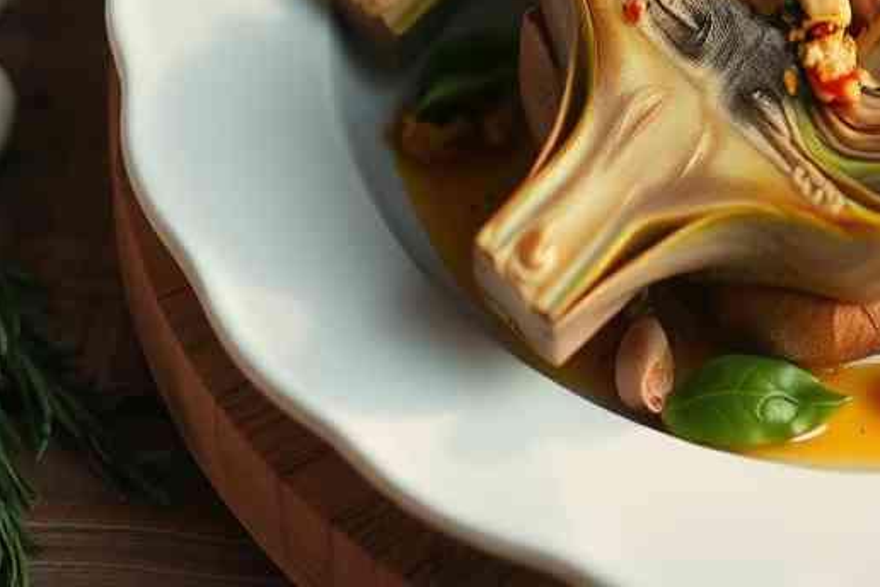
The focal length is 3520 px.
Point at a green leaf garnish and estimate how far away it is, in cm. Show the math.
Location: (749, 403)
Edges: (660, 412), (845, 398)
Size in pixels = √((845 − 660)² + (412 − 398)²) = 186 px
Physical size ≈ 2.8 cm
Depth = focal length × physical size ÷ size in pixels = 3520 × 2.8 ÷ 186 = 53.0 cm
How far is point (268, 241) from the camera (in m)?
0.54
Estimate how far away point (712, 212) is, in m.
0.51
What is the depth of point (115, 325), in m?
0.58
